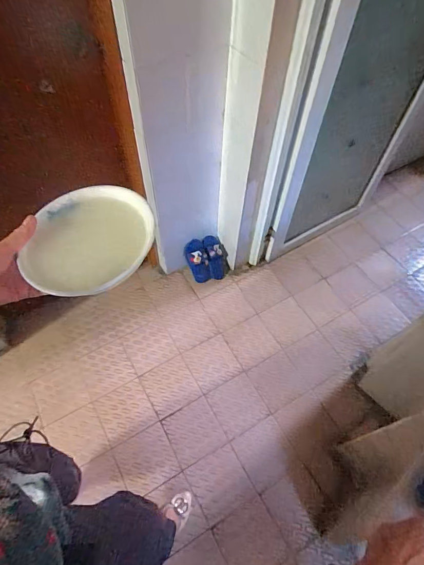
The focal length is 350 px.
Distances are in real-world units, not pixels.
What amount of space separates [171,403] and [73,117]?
41.64 inches

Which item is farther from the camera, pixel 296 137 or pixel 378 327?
pixel 378 327

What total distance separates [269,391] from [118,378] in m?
0.62

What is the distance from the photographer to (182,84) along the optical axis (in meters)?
1.02

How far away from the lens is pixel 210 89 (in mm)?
1039

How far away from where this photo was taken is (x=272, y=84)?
108.5 cm

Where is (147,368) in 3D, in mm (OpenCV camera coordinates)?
(-268, 357, 1441)

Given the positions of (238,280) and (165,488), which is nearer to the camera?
(165,488)

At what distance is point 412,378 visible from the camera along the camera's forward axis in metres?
1.35

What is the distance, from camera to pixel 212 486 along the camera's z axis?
1243 millimetres

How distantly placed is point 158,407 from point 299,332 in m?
0.67

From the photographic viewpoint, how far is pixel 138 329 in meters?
1.53

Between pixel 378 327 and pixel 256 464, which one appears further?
pixel 378 327

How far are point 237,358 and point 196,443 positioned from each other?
36.8cm

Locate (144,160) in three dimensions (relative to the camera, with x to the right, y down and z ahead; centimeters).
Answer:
(-22.7, -41.2, 117.5)

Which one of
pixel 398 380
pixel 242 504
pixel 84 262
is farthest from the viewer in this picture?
pixel 398 380

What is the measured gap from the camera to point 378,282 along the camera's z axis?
1.68 metres

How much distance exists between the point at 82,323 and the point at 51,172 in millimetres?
686

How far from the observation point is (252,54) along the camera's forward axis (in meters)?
0.93

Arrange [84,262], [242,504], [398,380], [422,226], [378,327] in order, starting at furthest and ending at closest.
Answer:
[422,226] → [378,327] → [398,380] → [242,504] → [84,262]

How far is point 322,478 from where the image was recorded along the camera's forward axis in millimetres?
1220

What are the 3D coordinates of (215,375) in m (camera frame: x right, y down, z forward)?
(0.016, 0.387, 1.449)

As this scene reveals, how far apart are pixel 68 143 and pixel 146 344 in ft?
2.70
